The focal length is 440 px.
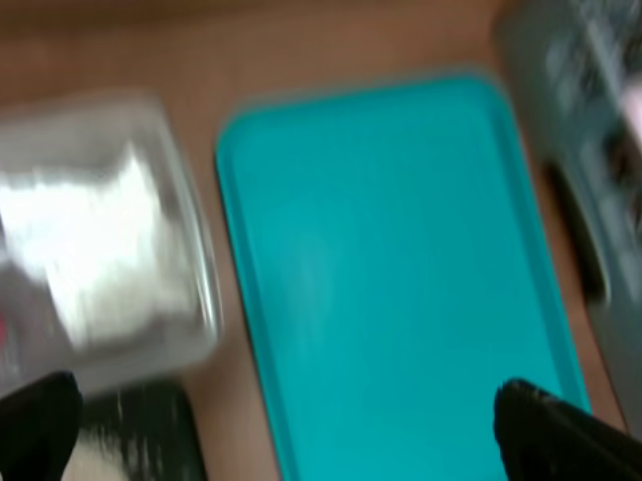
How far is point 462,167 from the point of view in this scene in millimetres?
458

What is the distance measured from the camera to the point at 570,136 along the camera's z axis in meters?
0.435

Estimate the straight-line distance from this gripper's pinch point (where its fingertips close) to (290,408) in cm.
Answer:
32.1

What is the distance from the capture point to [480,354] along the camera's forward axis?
436 mm

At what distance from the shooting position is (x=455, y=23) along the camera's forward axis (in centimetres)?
48.2

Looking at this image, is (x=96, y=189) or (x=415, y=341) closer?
(x=96, y=189)

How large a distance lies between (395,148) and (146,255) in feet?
0.855

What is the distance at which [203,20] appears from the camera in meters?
0.424

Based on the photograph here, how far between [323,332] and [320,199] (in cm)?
12.6

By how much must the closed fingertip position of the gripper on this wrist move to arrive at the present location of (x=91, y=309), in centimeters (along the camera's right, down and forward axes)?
(-17.9, 2.2, 24.5)

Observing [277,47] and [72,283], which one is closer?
[72,283]

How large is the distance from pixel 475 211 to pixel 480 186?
0.092ft

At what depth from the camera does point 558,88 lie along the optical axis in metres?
0.435

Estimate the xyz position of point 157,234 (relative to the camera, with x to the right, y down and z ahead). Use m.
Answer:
(-0.137, -0.005, 0.354)

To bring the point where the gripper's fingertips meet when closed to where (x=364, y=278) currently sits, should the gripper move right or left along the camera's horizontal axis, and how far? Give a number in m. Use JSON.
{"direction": "right", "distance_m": 0.049}

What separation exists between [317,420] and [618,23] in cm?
45.0

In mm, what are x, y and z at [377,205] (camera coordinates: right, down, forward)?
(55, -35, 434)

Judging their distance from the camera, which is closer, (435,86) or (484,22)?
(435,86)

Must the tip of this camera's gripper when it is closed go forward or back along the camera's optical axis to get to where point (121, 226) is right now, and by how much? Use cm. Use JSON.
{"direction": "forward", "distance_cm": 25.5}

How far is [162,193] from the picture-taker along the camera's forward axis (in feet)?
1.197

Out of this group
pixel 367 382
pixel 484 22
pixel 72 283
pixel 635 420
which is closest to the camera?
pixel 72 283

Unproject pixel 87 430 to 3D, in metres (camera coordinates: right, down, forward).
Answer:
(-0.199, 0.163, 0.354)

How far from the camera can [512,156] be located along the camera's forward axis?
462mm

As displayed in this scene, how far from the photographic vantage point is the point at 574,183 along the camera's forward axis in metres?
0.445

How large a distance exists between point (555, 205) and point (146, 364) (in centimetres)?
43.8

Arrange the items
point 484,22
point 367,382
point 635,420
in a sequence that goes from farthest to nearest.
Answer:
point 484,22 > point 635,420 > point 367,382

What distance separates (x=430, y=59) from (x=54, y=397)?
0.479m
